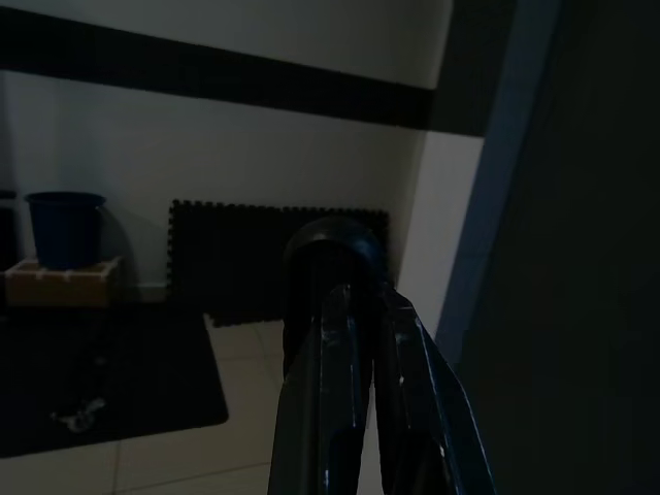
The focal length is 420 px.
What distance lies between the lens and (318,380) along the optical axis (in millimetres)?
70

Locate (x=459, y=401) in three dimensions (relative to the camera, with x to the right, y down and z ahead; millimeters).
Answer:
(21, 26, 70)

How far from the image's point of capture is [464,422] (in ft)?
0.22

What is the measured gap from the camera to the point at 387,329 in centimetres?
8.5

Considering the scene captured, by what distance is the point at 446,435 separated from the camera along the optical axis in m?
0.06

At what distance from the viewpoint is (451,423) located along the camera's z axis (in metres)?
0.07

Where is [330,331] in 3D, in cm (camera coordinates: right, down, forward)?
(-0.1, 1.6, 8.0)

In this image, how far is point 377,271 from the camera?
0.335 ft

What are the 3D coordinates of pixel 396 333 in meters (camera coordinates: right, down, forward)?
(0.012, 0.017, 0.082)

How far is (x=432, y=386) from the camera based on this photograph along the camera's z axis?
7.0 centimetres

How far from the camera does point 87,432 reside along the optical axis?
1.06 meters

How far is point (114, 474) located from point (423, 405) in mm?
1187

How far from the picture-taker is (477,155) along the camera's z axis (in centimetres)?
61.8
